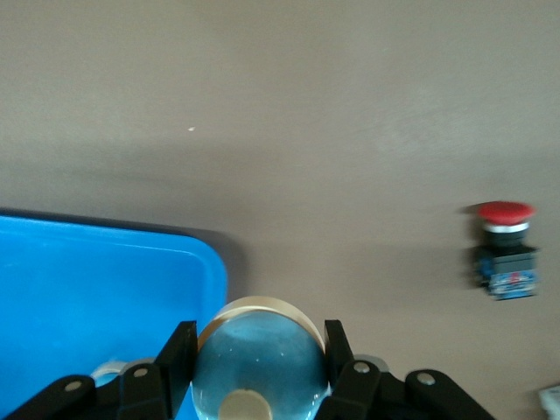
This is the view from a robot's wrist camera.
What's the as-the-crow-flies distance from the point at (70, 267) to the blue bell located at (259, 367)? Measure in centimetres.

26.6 centimeters

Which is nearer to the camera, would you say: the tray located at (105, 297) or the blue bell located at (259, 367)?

the blue bell

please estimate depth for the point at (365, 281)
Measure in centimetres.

31.2 centimeters

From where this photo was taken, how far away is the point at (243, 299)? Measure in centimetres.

16.5 centimeters

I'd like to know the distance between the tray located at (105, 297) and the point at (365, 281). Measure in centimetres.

24.5 centimeters

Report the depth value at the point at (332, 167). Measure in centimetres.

29.4 centimeters

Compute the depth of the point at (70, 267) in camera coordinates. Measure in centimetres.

31.5 centimeters

